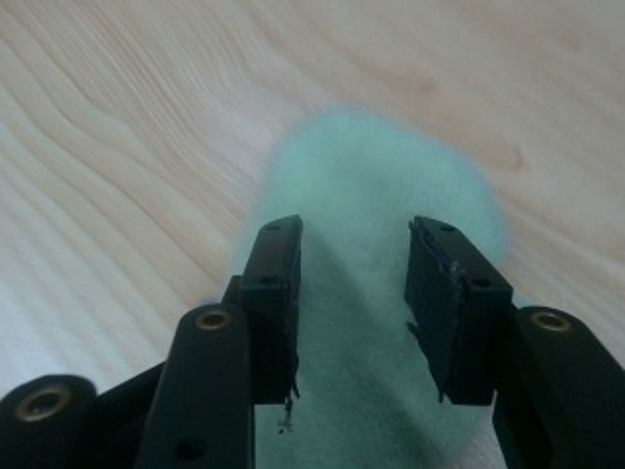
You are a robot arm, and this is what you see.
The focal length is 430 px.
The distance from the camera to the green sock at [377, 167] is 0.131 m.
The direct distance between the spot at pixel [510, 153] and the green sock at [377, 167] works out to 0.052 m.
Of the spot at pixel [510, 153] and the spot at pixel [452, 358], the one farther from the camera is the spot at pixel [510, 153].
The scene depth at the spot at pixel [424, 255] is 0.092 m.
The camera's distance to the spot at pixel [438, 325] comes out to 0.084 m.
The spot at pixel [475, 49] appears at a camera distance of 0.166 m.
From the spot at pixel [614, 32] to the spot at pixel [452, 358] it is 0.174 m.
